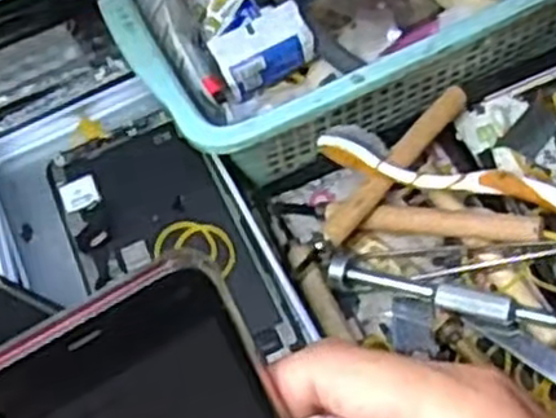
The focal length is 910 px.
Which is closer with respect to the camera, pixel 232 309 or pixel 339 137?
pixel 232 309

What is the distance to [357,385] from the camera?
0.832ft

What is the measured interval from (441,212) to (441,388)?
170 millimetres

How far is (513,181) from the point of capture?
0.392 meters

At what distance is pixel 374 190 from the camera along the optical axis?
1.327 feet

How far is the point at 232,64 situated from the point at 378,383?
0.216 m

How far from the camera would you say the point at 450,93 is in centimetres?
42.7

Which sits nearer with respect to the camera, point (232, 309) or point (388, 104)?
point (232, 309)

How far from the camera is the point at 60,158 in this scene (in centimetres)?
44.0

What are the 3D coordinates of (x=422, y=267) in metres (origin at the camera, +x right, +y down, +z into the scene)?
(0.066, 0.026, 0.413)

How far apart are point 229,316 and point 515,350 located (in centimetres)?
17.2

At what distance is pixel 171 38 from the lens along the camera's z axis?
0.439m

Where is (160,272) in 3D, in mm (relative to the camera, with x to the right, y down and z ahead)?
(-30, 16, 242)

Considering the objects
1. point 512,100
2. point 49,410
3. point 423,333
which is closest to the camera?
point 49,410

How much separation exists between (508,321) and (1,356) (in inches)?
8.55

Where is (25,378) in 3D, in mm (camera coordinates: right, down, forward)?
(-62, 42, 233)

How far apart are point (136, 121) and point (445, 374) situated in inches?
9.61

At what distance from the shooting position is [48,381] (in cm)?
23.4

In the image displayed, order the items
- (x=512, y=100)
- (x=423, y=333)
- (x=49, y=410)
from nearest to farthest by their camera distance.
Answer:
(x=49, y=410) < (x=423, y=333) < (x=512, y=100)

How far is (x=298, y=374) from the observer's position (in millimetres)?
260

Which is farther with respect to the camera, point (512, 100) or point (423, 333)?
point (512, 100)

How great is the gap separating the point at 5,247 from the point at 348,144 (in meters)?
0.153

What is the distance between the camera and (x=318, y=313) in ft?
1.308
